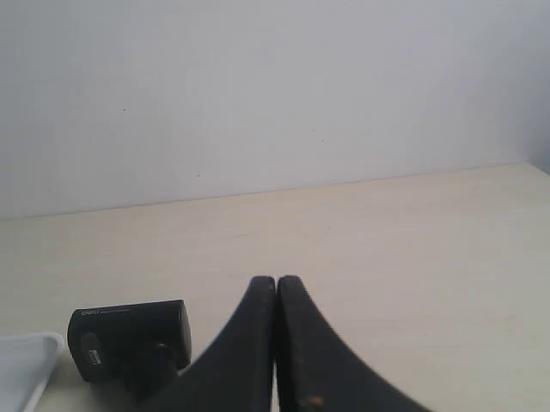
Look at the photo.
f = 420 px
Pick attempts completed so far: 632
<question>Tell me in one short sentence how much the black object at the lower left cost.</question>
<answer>I can't tell its price from the photo.</answer>
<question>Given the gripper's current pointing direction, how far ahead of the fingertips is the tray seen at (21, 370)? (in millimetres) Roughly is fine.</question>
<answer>Around 218mm</answer>
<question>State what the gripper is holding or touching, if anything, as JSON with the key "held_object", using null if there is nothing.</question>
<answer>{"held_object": null}</answer>
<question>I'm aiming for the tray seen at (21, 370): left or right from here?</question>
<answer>Left</answer>
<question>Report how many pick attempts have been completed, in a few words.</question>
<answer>632 pick attempts</answer>
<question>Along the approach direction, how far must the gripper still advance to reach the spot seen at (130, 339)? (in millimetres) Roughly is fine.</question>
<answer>Around 186mm</answer>
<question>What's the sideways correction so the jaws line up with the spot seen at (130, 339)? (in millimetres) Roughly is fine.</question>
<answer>116mm to the left</answer>
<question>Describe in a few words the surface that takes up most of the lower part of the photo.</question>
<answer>A plain, light beige tabletop</answer>
